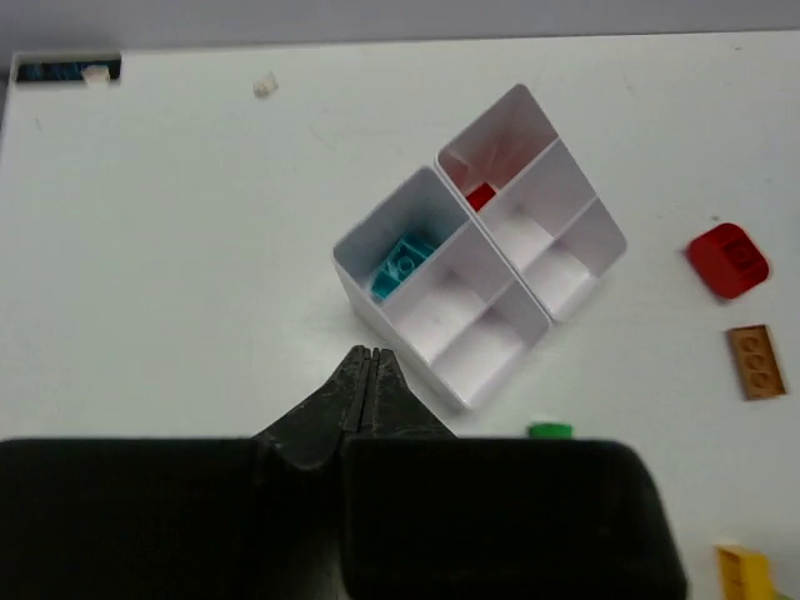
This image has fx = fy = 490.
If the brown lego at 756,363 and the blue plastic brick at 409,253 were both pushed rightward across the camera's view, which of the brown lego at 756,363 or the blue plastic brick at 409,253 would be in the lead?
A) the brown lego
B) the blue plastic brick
A
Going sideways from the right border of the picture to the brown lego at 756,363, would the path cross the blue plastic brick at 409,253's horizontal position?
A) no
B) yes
A
